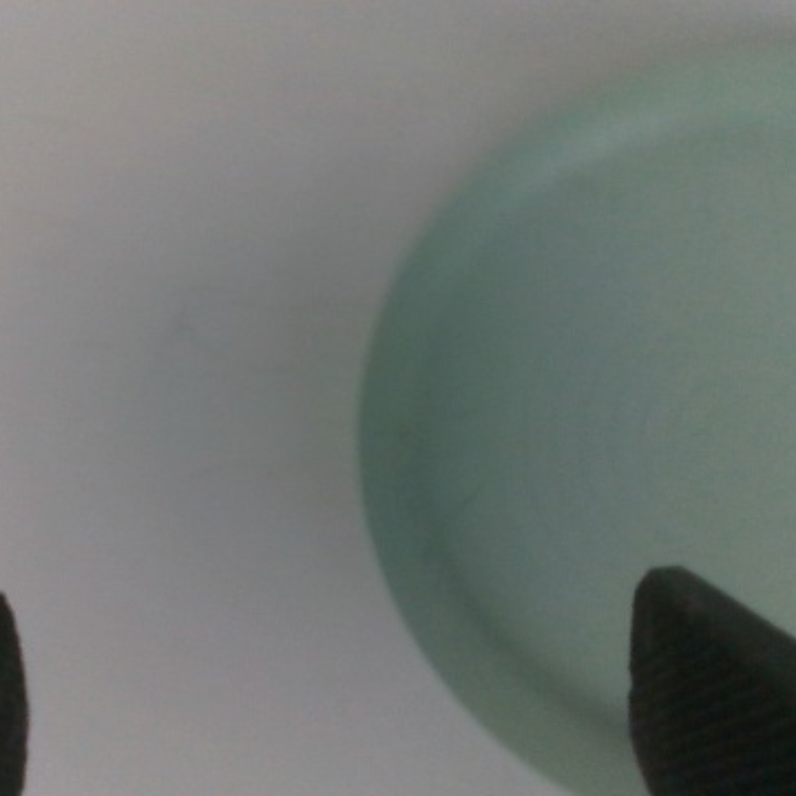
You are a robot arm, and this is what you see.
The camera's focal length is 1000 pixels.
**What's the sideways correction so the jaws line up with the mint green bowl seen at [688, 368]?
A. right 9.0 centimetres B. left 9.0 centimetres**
A. right 9.0 centimetres

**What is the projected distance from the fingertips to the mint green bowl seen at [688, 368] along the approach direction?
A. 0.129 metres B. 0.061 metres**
A. 0.129 metres

